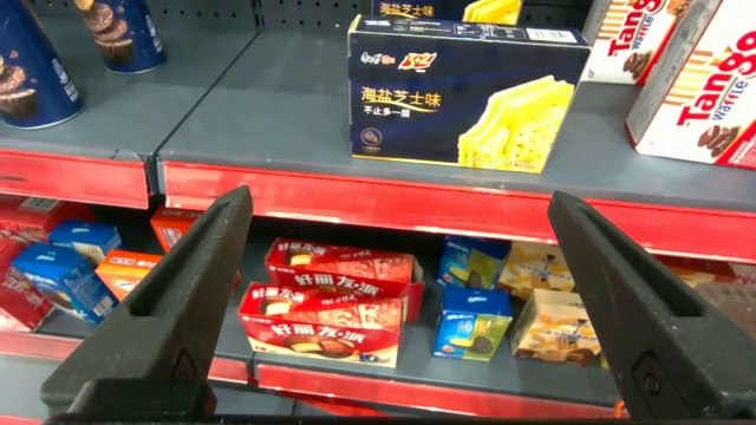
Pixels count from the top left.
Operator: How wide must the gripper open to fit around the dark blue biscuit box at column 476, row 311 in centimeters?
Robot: About 8.2 centimetres
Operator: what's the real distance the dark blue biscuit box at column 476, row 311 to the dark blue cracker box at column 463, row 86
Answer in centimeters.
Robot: About 30.7 centimetres
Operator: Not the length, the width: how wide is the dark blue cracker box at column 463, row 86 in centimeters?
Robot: About 9.1 centimetres
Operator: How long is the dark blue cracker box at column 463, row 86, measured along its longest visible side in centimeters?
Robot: About 13.9 centimetres
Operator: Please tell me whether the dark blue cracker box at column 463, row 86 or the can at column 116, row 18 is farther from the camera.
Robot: The can
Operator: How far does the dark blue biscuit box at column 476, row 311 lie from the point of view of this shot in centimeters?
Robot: About 46.7 centimetres
